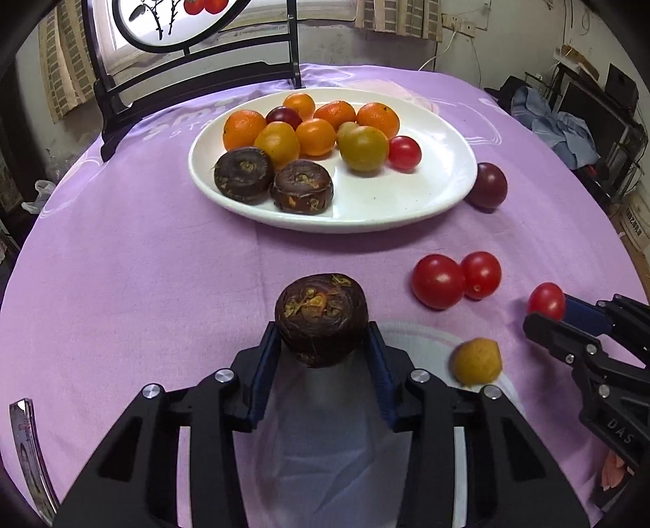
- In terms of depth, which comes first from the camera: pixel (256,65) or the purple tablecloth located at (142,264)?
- the purple tablecloth located at (142,264)
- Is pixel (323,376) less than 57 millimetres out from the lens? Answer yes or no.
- no
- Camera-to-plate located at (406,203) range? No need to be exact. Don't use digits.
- one hundred seventy-four millimetres
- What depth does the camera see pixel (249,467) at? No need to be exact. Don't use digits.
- ninety-one millimetres
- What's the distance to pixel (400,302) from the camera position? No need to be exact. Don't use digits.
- one hundred thirty-nine millimetres
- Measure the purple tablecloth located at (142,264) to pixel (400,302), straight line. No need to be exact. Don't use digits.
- one hundred eighty-three millimetres
